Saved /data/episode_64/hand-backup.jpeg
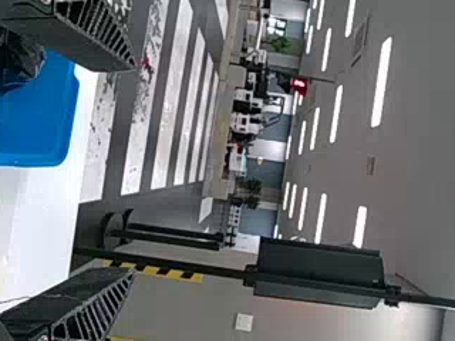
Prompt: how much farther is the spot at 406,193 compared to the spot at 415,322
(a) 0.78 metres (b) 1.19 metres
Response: a

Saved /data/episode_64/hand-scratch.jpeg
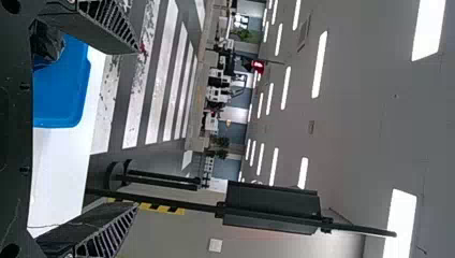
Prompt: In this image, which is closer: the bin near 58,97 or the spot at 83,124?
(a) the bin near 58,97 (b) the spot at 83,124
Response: a

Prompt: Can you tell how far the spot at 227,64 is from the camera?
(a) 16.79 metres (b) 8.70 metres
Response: b

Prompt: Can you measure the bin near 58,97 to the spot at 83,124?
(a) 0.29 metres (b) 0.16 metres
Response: b

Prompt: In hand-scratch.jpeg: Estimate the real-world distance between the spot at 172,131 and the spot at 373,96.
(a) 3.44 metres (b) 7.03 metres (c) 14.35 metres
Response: a

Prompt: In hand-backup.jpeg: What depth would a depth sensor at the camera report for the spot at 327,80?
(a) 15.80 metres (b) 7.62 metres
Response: b

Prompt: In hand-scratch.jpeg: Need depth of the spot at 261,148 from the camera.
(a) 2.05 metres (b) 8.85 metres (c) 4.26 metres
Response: b

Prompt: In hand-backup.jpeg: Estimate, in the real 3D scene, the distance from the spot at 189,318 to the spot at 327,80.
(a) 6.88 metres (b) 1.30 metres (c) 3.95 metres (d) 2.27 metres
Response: a

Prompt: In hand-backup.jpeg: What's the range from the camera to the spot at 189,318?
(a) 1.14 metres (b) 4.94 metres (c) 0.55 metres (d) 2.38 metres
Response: d

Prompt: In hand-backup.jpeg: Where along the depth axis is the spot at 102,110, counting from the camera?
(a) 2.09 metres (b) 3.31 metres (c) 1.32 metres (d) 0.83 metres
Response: a

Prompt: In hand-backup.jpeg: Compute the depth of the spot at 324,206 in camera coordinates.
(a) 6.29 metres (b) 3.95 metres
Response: a

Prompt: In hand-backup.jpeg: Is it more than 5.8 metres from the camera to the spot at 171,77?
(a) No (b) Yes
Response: a

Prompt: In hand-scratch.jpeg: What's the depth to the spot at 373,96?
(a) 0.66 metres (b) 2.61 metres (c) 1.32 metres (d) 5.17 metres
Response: b

